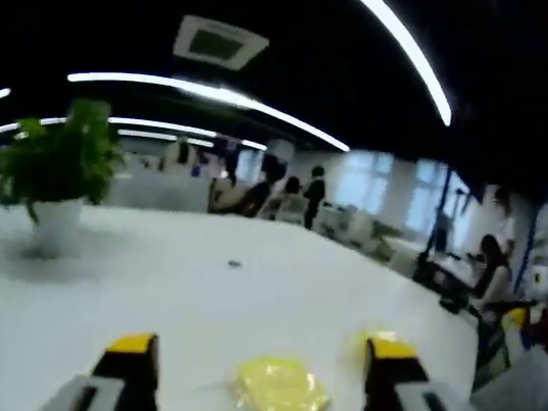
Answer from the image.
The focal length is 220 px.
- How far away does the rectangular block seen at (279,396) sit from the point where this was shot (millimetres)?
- 134 millimetres
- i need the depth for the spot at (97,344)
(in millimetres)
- 148 millimetres
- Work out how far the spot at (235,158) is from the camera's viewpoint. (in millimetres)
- 3301 millimetres
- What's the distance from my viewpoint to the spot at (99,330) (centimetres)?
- 16.9 centimetres
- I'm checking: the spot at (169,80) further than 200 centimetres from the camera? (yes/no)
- Yes
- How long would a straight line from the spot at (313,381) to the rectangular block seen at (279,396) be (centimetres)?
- 4.4 centimetres
